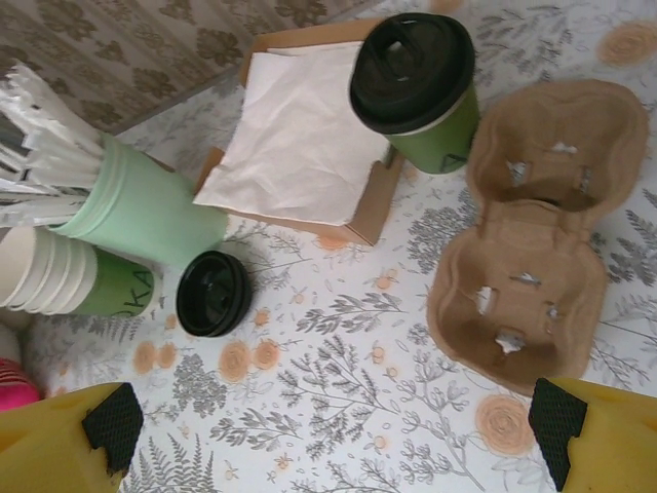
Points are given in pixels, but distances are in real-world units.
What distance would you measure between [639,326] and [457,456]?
0.151 meters

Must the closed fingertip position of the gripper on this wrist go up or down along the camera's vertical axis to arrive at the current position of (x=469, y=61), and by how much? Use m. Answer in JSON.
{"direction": "up", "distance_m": 0.152}

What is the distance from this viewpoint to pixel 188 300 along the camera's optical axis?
17.24 inches

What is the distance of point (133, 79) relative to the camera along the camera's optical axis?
0.629 m

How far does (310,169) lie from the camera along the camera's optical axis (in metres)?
0.375

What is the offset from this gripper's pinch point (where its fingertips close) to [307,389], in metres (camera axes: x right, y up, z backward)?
(-0.023, -0.095, -0.270)

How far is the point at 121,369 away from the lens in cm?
50.2

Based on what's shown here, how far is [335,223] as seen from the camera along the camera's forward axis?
0.322 metres

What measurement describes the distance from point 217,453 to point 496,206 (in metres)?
0.345

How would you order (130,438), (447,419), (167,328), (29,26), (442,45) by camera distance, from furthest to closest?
(29,26)
(167,328)
(447,419)
(442,45)
(130,438)

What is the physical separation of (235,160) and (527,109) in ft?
0.949

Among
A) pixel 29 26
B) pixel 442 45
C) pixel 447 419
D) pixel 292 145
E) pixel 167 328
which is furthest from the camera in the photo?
pixel 29 26

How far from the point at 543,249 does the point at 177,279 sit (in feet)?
1.344

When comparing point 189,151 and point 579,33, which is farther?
point 189,151

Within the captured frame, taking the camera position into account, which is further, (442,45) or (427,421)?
(427,421)

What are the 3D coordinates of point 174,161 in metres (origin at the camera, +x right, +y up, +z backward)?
(-0.229, 0.123, -0.580)

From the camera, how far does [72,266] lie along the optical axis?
0.402m

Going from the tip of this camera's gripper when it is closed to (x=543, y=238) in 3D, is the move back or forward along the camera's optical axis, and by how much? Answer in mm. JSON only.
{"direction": "forward", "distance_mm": 167}

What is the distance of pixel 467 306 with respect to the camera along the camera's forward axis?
0.297m

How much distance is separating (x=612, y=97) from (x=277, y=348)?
33.8 centimetres

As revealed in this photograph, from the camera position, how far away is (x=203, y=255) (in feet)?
1.419

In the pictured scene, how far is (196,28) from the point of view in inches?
21.30

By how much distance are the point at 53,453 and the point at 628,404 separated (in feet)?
0.337

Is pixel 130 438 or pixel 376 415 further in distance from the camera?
pixel 376 415

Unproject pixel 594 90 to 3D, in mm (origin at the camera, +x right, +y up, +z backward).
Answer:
(180, 106, -271)

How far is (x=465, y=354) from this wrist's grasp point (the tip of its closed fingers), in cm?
19.8

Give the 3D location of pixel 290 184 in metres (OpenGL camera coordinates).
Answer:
(-0.039, 0.058, -0.378)
